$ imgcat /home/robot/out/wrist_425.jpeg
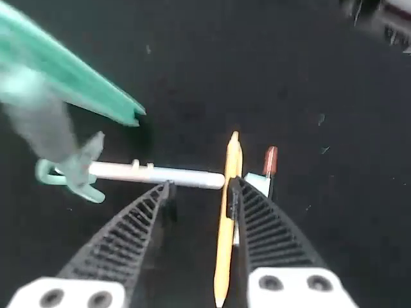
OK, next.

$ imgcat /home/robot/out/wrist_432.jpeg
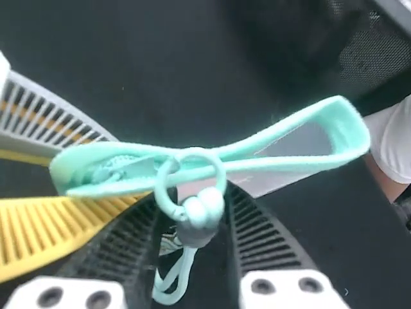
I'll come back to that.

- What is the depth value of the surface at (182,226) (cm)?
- 10.1cm
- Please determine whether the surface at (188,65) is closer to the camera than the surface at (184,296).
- No
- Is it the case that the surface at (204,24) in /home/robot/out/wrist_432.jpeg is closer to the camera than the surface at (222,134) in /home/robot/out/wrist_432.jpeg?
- No
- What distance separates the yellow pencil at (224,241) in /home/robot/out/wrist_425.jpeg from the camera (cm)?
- 23.9cm
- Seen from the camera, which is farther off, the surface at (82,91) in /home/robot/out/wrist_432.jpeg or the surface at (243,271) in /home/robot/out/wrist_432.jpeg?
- The surface at (82,91) in /home/robot/out/wrist_432.jpeg
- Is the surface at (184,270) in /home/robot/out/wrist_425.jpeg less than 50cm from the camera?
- Yes
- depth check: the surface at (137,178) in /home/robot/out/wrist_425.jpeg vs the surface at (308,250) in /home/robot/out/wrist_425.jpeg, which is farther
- The surface at (137,178) in /home/robot/out/wrist_425.jpeg
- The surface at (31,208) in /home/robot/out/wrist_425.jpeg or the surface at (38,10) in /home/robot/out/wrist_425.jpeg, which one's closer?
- The surface at (31,208) in /home/robot/out/wrist_425.jpeg
